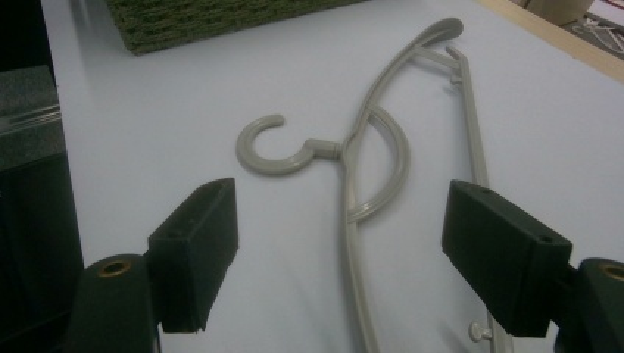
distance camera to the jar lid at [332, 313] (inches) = not in view
pixel of the table = [183, 96]
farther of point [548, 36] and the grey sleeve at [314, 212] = not in the image
